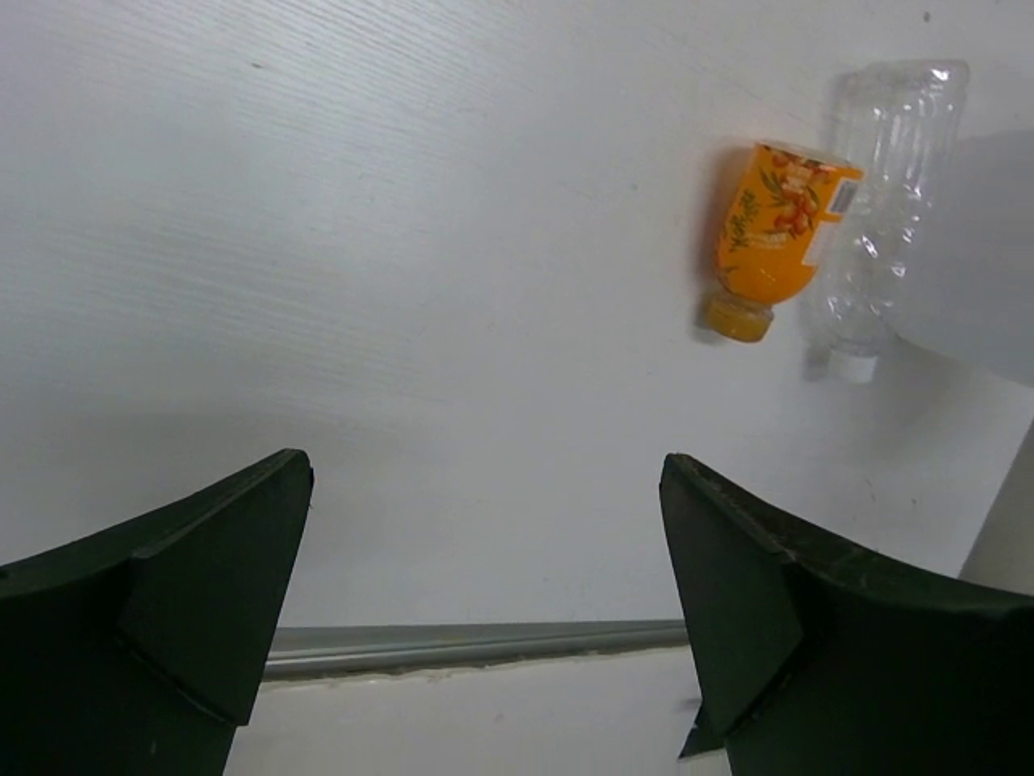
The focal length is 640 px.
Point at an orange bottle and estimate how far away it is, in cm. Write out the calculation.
Pixel: (795, 193)
Endpoints: (736, 338), (813, 151)
Apparent span = sqrt((813 - 736)^2 + (338 - 151)^2) = 202 px
Actual span: about 11.5 cm
Distance from the camera = focal length * actual span / apparent span = 640 * 11.5 / 202 = 36.4 cm
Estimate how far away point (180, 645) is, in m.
0.094
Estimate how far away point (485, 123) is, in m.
0.327
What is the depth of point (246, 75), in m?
0.277
